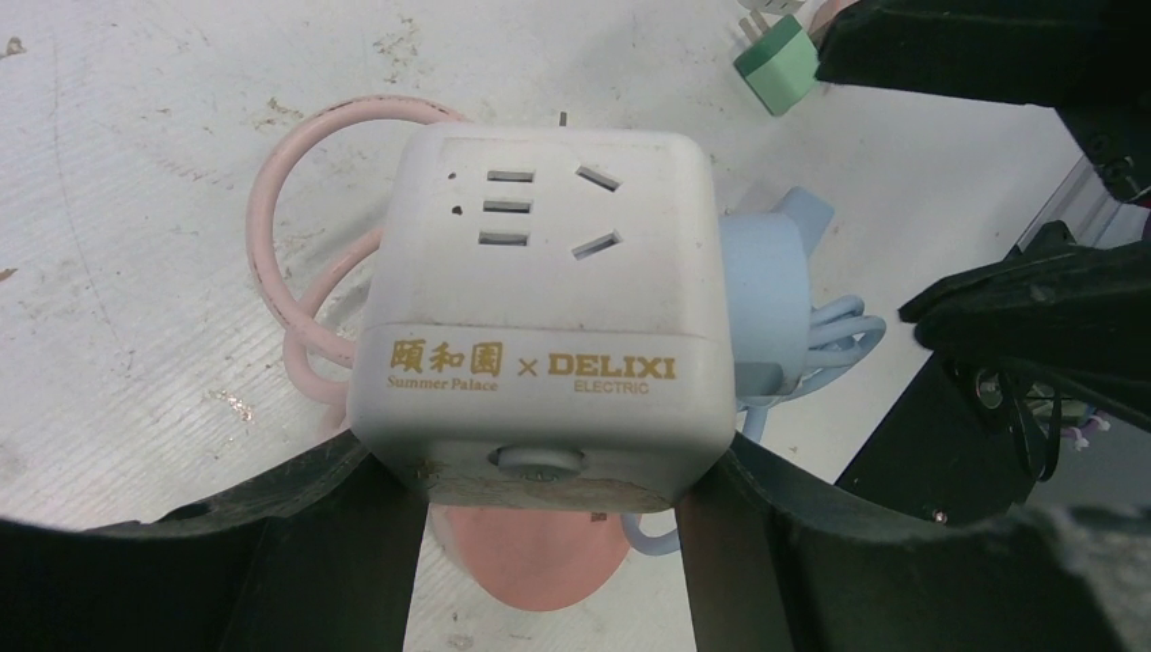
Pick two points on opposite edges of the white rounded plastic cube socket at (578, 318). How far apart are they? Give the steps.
True span ≈ 5.3 cm
Opposite edges: (365, 310), (728, 325)
Span in pixels = √((728 − 365)² + (325 − 310)²) = 363 px
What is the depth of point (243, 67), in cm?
26.3
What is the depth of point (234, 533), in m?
0.06
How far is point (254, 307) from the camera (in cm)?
25.5
